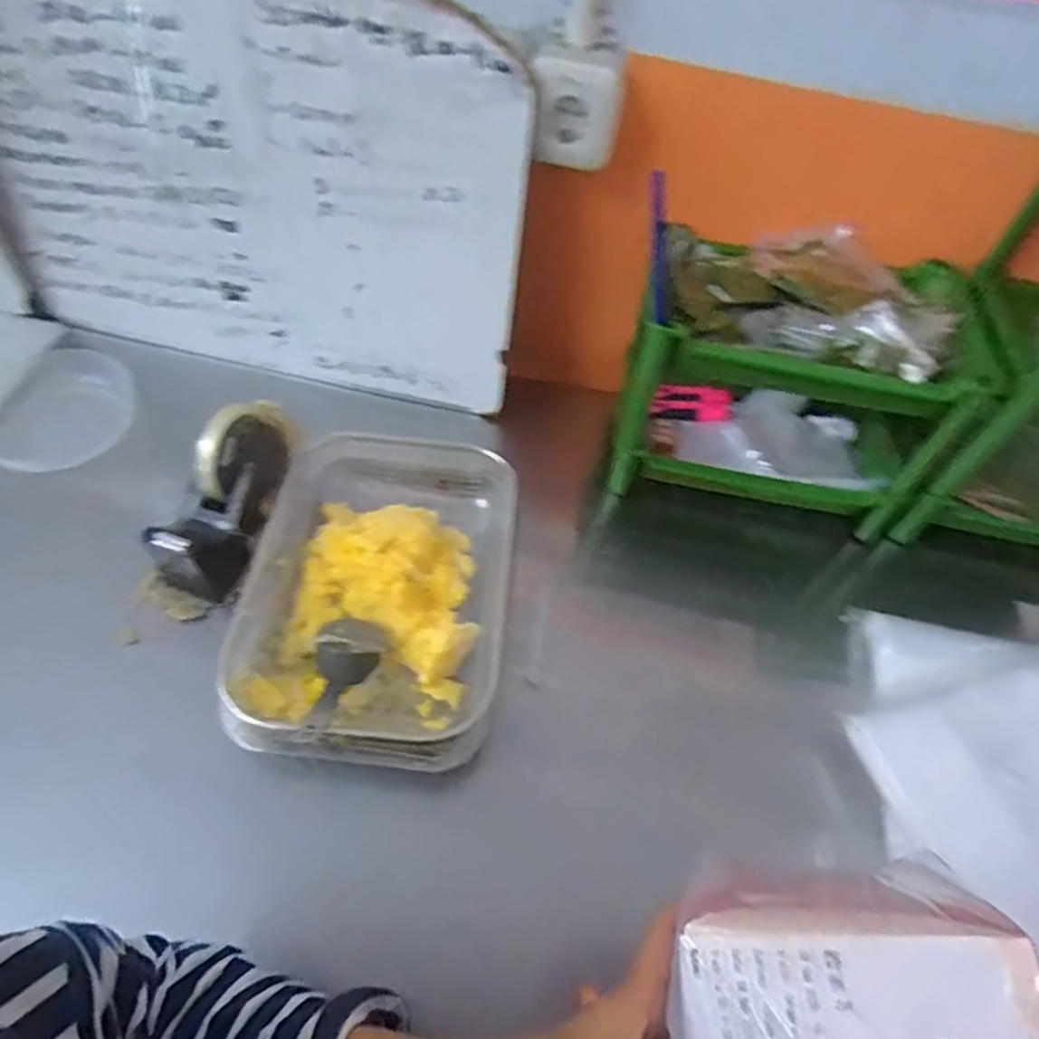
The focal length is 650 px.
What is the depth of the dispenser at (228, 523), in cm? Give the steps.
Edges: (263, 400), (172, 618)
True size ≈ 21.6 cm
Apparent size = √((263 − 172)² + (618 − 400)²) = 236 px
Distance from the camera = focal length × true size ÷ apparent size = 650 × 21.6 ÷ 236 = 59.5 cm
